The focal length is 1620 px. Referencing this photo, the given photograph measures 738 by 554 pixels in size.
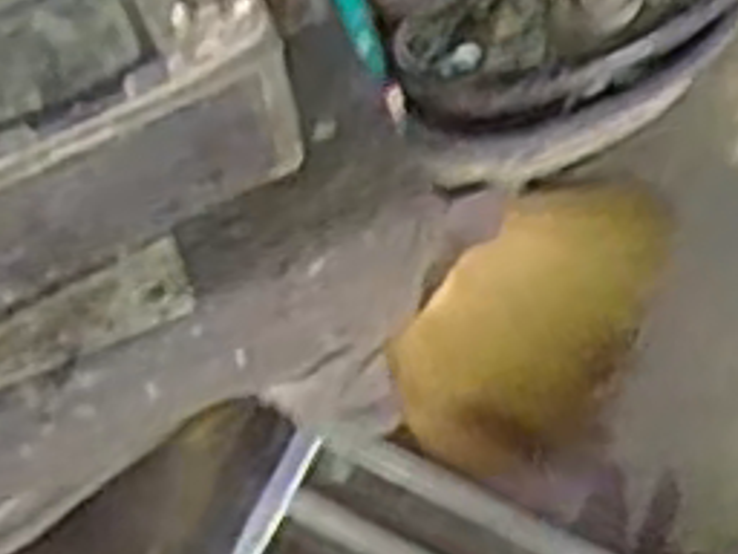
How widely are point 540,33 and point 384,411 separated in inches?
13.34

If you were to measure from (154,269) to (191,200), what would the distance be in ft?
0.221

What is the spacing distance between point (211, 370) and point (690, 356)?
2.162ft

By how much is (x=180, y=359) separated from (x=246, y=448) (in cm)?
51.9

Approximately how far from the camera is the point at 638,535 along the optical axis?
4.609 feet

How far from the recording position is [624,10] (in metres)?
1.140

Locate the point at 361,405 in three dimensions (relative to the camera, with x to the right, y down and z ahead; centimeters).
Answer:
(-0.5, 10.0, 126.2)

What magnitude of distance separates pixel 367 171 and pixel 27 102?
0.261m

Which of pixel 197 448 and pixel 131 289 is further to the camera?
pixel 197 448

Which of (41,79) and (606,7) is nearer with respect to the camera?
(41,79)

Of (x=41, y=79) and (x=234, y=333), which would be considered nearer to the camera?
(x=41, y=79)

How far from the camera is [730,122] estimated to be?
1.533m

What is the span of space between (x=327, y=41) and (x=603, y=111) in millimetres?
399

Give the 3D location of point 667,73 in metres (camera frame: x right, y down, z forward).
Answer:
(0.234, -0.159, 1.264)

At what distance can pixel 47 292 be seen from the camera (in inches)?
36.25

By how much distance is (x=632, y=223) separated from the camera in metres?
1.470

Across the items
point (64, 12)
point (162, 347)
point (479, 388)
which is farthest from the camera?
point (479, 388)

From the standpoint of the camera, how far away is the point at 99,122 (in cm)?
76.1

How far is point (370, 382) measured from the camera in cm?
123.7

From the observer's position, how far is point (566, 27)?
1.148 m

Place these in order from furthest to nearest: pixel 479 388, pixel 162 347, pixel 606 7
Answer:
pixel 479 388 > pixel 606 7 > pixel 162 347

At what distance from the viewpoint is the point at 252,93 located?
2.644 ft

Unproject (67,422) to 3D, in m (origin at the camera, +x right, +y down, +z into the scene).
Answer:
(-0.173, 0.084, 0.938)
